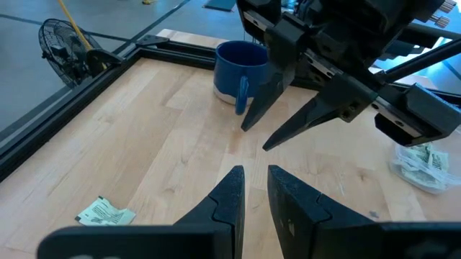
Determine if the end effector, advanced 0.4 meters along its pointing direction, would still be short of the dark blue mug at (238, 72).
No.
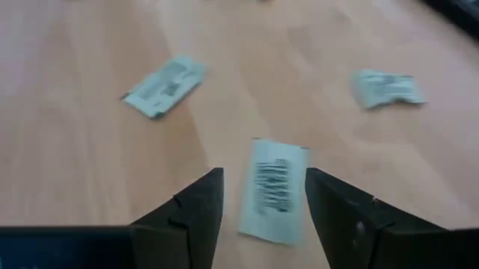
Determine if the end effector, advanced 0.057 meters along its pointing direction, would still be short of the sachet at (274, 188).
No.
